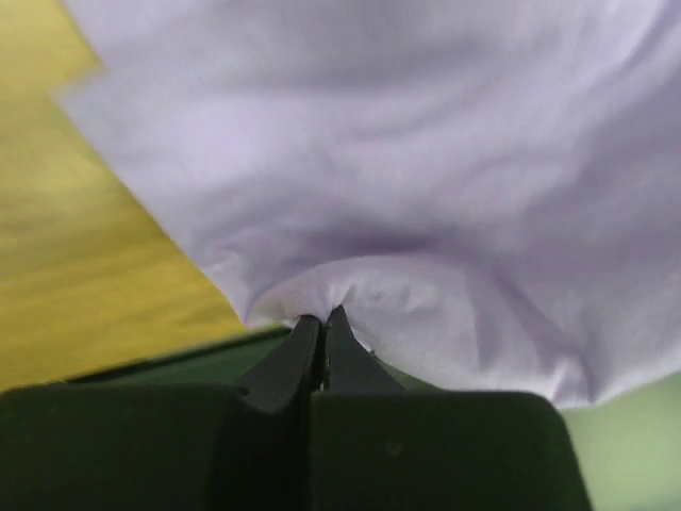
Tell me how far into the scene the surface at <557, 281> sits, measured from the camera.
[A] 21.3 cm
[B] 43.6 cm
A

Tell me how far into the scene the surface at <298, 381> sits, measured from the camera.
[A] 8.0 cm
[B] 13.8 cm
A

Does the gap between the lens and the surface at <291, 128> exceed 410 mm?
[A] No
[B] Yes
A

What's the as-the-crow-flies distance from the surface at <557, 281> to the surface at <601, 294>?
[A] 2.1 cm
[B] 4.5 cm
A

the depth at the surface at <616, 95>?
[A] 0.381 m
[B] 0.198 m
B

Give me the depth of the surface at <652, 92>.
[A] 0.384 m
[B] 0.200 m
B

